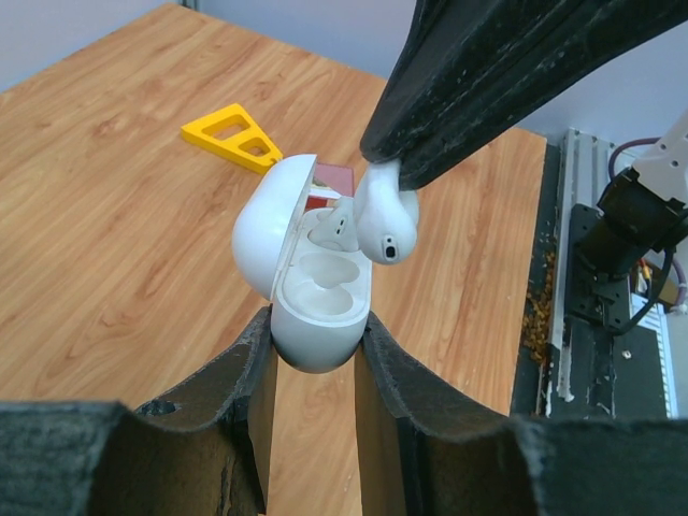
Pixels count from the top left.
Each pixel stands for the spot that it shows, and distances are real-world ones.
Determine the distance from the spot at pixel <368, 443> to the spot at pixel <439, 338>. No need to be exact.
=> about 381 mm
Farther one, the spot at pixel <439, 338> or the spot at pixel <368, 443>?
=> the spot at pixel <439, 338>
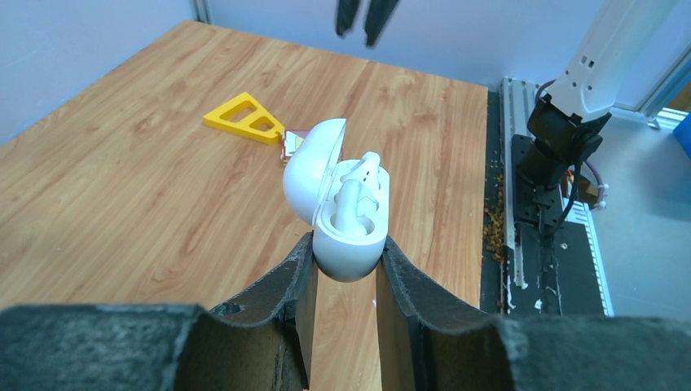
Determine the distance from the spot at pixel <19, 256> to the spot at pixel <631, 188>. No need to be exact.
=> about 872 mm
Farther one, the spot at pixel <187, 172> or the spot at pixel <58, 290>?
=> the spot at pixel <187, 172>
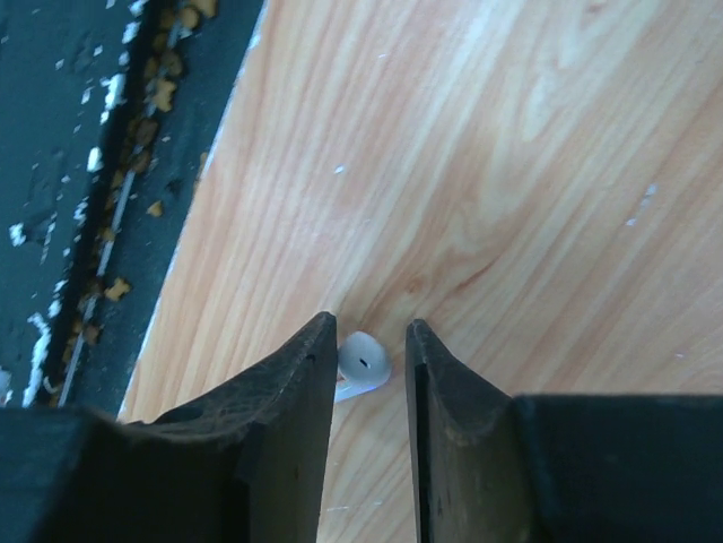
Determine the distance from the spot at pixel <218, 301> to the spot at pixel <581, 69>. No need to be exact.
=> about 129 mm
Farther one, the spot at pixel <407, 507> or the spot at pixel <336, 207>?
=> the spot at pixel <407, 507>
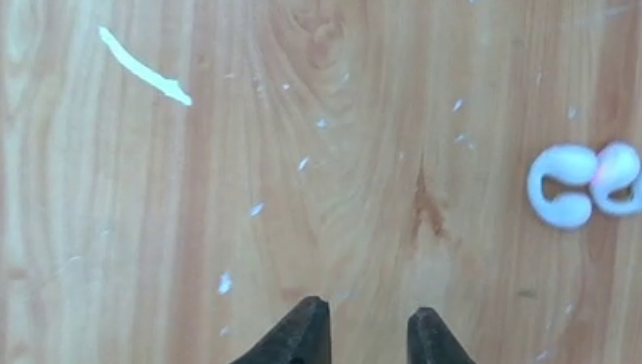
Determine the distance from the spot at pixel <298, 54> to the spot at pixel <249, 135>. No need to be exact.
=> about 30 mm
